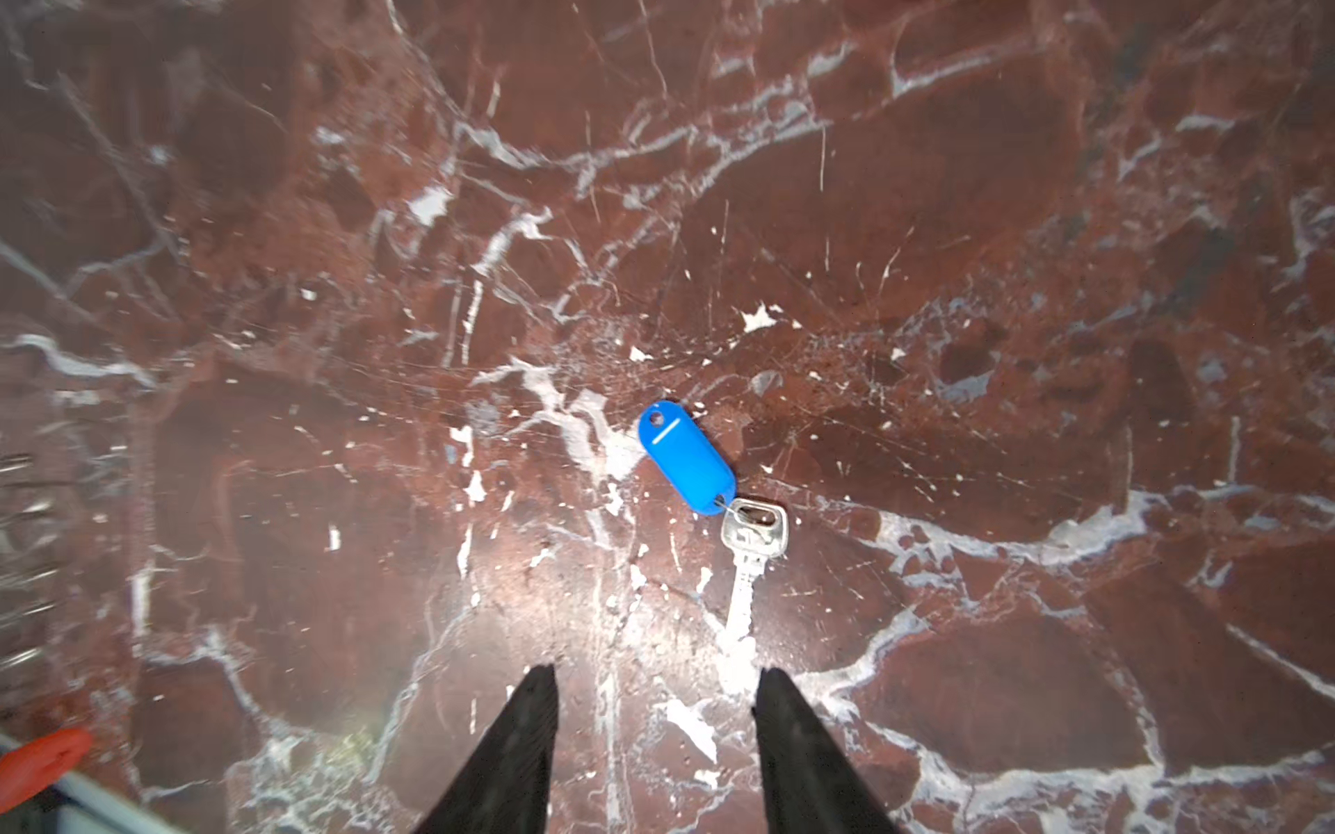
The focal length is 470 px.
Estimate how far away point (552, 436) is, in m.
0.206
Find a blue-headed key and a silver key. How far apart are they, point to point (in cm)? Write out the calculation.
Blue-headed key: at (674, 441), depth ≈ 19.0 cm
Silver key: at (753, 519), depth ≈ 18.5 cm
Gap in the image plane ≈ 4.2 cm
Depth gap = 19.0 - 18.5 = 0.5 cm
Total distance = √(gap in the image plane² + depth gap²) = √(4.2² + 0.5²) = 4.2 cm
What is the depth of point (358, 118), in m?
0.224
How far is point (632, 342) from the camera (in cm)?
19.6
